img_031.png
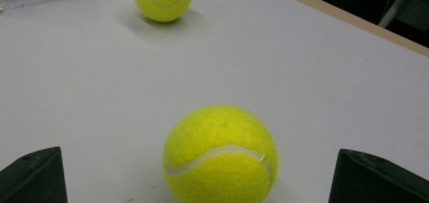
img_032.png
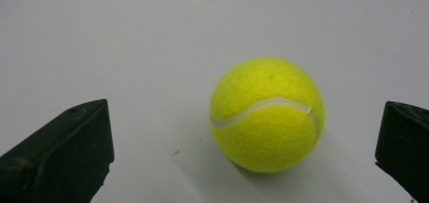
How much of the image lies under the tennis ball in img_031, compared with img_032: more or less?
Less
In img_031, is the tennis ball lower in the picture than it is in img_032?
Yes
